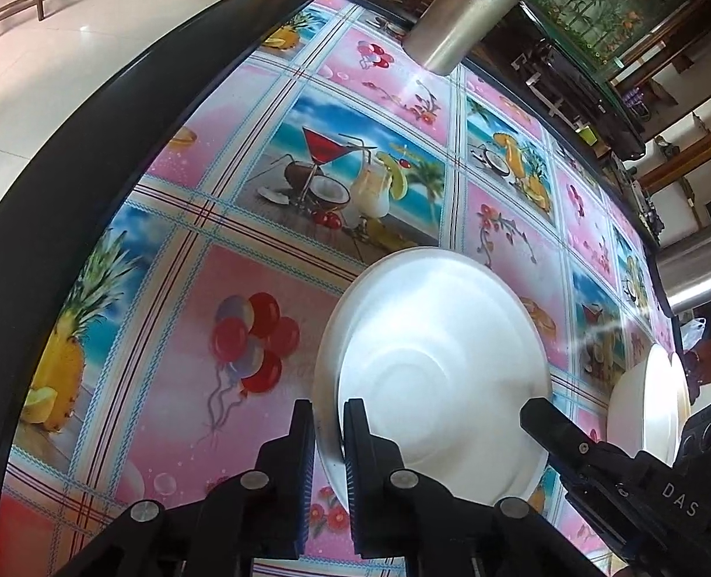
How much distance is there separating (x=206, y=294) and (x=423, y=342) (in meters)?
0.108

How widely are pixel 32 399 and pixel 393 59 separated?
15.19 inches

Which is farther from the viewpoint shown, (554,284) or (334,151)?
(554,284)

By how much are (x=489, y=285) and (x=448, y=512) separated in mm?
125

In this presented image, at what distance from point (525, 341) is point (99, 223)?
0.220 m

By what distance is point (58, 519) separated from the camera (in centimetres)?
8.5

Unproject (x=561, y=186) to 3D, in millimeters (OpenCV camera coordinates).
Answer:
(249, -126, 369)

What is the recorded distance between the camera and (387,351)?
0.171 meters

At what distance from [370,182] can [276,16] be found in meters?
0.207

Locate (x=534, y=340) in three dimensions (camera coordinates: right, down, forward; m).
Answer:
(0.093, 0.025, 0.169)

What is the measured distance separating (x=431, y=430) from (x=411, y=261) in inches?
3.49

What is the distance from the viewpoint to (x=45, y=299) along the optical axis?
115 millimetres

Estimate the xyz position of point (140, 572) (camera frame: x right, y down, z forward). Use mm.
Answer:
(-35, 47, 38)

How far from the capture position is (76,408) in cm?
10.7

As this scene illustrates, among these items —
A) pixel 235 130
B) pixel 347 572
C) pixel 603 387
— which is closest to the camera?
pixel 347 572

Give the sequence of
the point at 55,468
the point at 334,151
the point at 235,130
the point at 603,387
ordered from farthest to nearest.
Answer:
1. the point at 603,387
2. the point at 334,151
3. the point at 235,130
4. the point at 55,468

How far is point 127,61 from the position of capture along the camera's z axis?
0.178 meters

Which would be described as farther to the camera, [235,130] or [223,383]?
[235,130]

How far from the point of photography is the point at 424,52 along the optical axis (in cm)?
31.5

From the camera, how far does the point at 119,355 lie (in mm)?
124

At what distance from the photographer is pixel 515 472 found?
14.5cm

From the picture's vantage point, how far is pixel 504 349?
0.173 m

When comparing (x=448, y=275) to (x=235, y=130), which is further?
(x=235, y=130)
